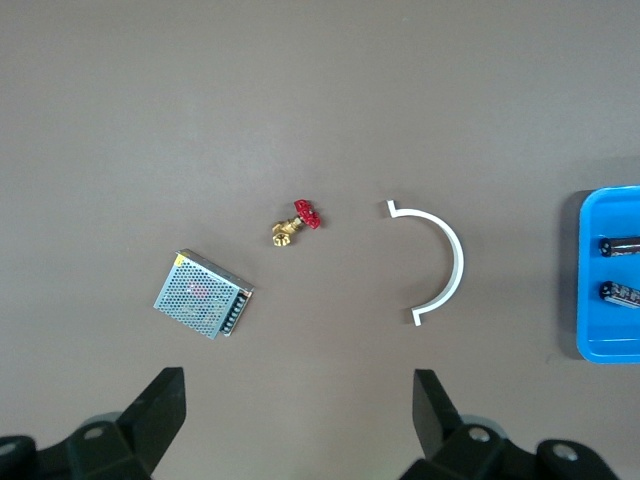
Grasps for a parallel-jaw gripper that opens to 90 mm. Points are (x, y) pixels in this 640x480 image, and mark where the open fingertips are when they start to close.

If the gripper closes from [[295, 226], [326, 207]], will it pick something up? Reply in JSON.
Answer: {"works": true}

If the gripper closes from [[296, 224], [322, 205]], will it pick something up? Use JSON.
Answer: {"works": true}

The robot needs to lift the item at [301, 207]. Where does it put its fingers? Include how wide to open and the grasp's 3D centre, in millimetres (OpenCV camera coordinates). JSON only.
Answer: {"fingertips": [[298, 220], [319, 205]], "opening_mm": 39, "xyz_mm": [-22, -48, 595]}

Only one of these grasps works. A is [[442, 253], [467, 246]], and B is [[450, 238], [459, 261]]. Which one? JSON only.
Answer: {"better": "A", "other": "too_narrow"}

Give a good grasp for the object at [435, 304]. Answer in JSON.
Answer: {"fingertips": [[444, 252], [464, 247]]}

